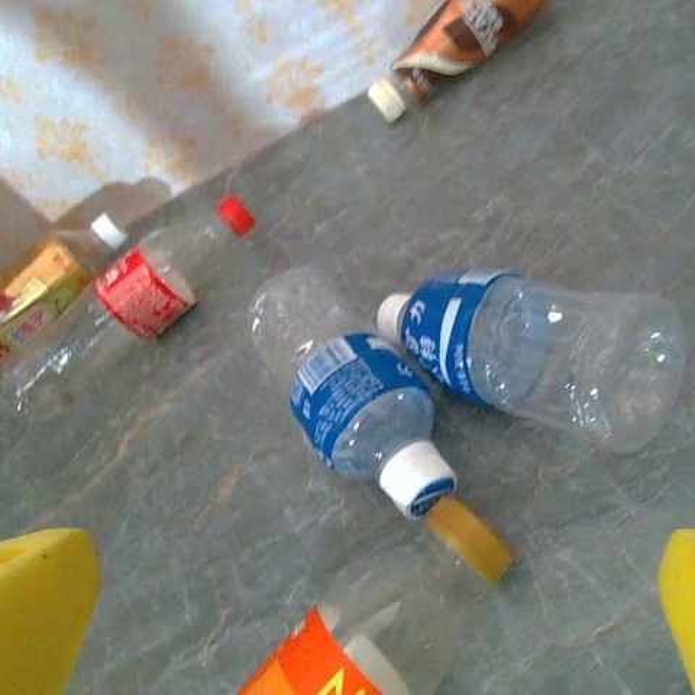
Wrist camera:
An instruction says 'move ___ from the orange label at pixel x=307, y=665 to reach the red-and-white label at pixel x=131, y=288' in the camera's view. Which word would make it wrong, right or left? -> right
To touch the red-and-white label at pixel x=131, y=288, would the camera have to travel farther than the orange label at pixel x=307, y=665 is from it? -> yes
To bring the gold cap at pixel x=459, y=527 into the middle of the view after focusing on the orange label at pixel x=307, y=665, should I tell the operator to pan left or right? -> right
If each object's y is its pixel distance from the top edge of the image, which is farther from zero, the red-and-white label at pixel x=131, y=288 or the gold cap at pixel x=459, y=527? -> the gold cap
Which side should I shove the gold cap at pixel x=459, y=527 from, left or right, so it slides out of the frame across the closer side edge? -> left
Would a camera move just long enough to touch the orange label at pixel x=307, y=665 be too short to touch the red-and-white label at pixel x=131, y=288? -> yes
